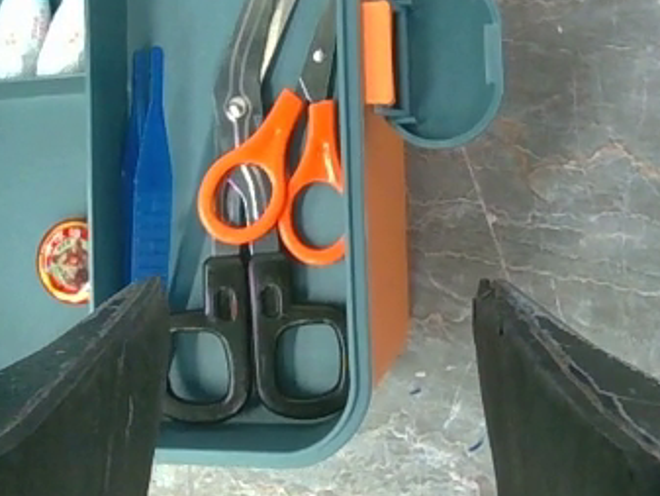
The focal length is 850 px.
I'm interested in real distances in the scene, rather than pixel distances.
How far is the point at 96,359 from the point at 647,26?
0.285 metres

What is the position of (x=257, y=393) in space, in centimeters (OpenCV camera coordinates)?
(-2.1, 4.1, 24.5)

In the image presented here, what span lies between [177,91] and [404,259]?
113mm

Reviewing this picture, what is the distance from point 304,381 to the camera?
0.246 meters

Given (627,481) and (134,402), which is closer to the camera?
(627,481)

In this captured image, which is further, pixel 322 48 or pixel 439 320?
pixel 439 320

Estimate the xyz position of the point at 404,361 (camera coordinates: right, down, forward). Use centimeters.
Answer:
(3.0, 4.6, 34.6)

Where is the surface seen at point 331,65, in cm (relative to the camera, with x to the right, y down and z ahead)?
(0.1, -5.3, 24.3)

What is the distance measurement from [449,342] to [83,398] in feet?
0.845

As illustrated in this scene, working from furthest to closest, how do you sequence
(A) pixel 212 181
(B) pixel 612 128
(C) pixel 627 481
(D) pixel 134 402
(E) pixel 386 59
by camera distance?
1. (B) pixel 612 128
2. (A) pixel 212 181
3. (E) pixel 386 59
4. (D) pixel 134 402
5. (C) pixel 627 481

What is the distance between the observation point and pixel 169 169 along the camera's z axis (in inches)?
9.93

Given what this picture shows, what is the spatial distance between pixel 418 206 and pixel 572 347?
238mm

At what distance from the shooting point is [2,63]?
25.8cm

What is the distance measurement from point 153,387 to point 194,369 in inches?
4.61

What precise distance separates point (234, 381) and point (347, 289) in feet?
0.148

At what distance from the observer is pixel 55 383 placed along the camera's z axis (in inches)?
3.82

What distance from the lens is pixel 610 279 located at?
0.330 metres

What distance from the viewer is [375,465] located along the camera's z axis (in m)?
0.351

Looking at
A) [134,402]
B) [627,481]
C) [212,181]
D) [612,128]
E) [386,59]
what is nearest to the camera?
[627,481]

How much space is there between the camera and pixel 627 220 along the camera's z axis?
328 mm

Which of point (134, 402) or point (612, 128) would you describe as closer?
point (134, 402)

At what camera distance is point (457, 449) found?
1.129 ft

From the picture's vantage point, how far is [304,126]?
9.63 inches
